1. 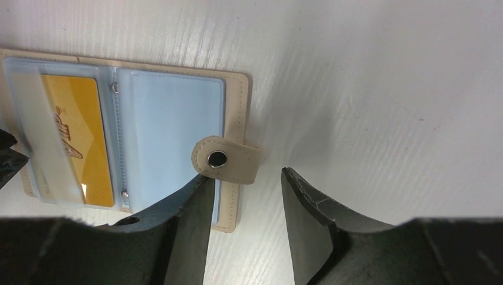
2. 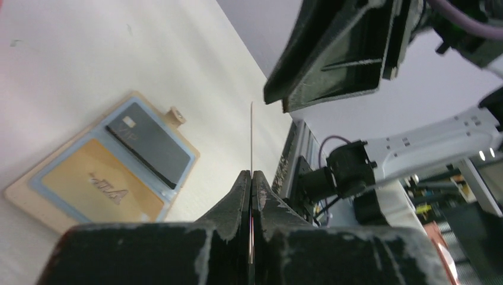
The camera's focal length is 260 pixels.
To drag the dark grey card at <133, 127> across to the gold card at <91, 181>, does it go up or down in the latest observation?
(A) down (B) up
(A)
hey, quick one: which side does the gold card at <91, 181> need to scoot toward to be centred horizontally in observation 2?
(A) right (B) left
(A)
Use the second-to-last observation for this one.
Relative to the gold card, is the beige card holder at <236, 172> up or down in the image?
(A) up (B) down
(B)
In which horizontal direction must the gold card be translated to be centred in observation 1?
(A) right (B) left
(A)
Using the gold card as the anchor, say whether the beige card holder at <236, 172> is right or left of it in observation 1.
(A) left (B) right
(B)
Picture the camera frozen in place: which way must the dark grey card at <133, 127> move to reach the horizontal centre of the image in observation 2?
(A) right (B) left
(A)
